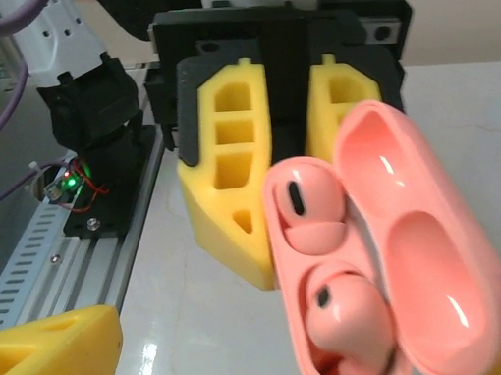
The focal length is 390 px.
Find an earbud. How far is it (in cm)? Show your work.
Pixel: (348, 317)
Edges: (312, 341), (387, 307)
Size in pixels = √((387 - 312)² + (341 - 307)²) = 82 px
Actual size ≈ 1.5 cm
Depth = focal length × actual size / size in pixels = 390 × 1.5 / 82 = 7.1 cm
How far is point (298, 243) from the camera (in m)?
0.084
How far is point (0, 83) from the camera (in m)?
0.688
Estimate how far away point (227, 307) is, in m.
0.351
